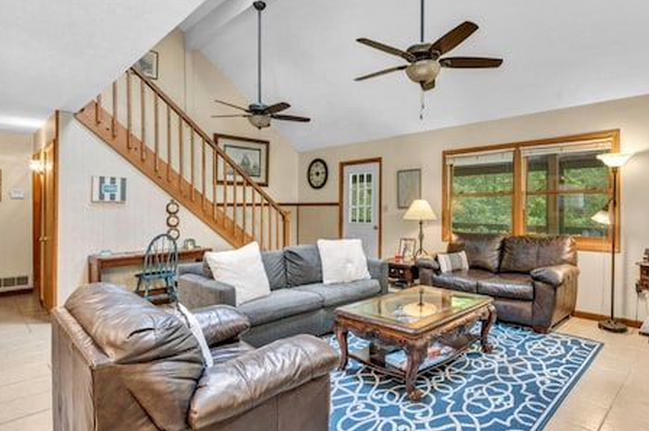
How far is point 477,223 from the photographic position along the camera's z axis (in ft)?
16.9

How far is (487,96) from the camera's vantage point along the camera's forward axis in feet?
14.9

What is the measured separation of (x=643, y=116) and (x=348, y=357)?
3780mm

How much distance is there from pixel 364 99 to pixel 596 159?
3.09 m

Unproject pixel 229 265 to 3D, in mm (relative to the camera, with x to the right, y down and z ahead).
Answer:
(-759, 411, 3392)

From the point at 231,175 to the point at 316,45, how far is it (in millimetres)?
2740

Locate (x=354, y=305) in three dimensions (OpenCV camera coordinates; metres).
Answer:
(0.25, 0.70, 3.07)

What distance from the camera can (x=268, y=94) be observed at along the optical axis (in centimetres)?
665

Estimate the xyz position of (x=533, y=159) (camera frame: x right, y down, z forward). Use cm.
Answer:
(258, -68, 452)

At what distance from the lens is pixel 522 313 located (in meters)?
3.65

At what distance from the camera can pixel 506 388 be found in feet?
8.29

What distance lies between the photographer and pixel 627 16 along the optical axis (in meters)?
3.01

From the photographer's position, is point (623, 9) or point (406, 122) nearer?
point (623, 9)

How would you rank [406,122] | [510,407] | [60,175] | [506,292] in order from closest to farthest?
[510,407]
[506,292]
[60,175]
[406,122]

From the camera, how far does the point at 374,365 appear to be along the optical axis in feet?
8.96

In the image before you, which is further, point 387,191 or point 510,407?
point 387,191

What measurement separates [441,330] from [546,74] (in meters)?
3.09

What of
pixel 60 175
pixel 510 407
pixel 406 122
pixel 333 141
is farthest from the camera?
pixel 333 141

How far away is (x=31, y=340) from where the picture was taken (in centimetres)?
400

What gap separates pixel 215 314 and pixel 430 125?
4.21 meters

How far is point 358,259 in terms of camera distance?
4090 millimetres

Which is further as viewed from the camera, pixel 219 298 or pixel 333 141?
pixel 333 141

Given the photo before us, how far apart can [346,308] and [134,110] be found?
4661mm
